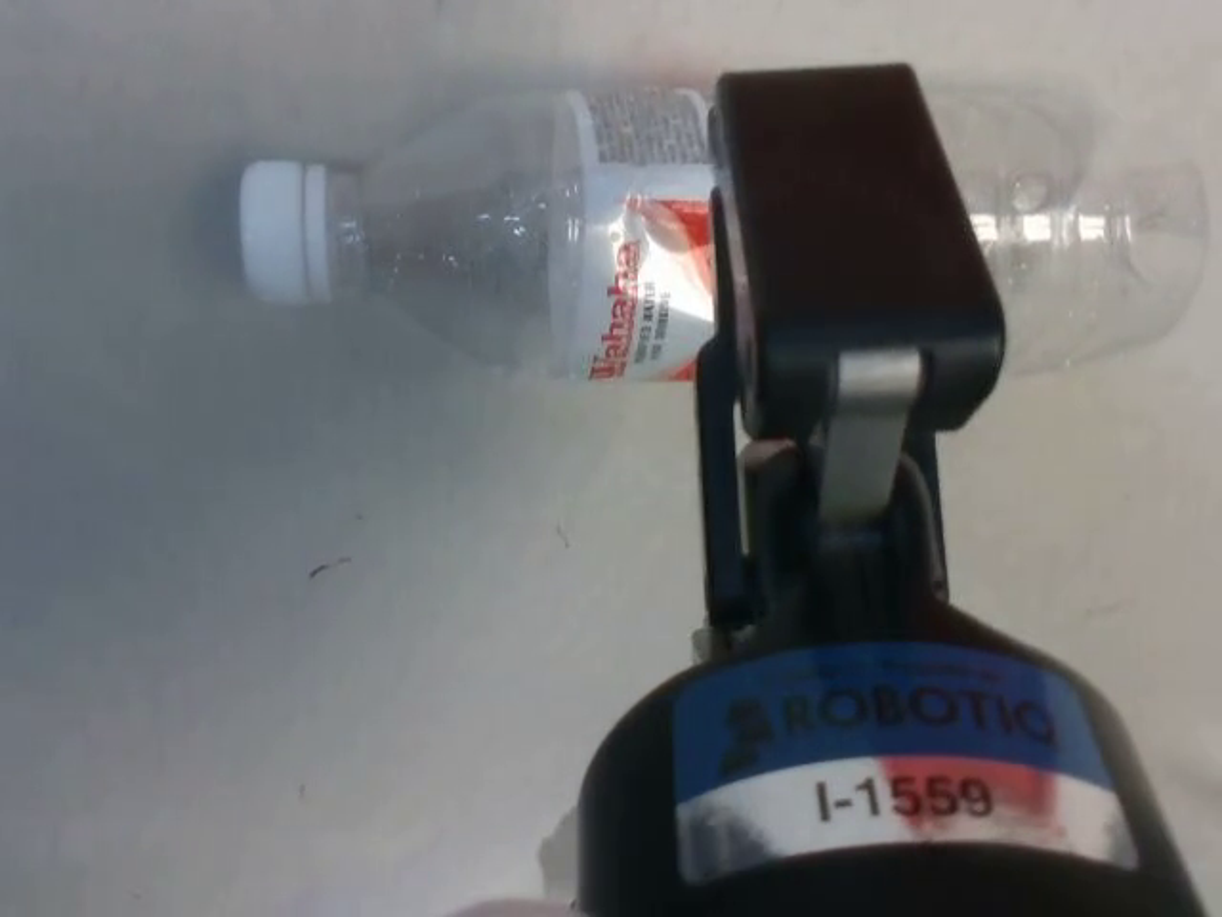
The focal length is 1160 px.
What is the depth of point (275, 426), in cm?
34.5
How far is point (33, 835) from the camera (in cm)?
45.6
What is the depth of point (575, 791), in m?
0.49
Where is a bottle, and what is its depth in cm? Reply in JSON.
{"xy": [537, 228], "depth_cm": 25.2}
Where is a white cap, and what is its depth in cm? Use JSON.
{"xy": [287, 262], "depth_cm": 25.9}
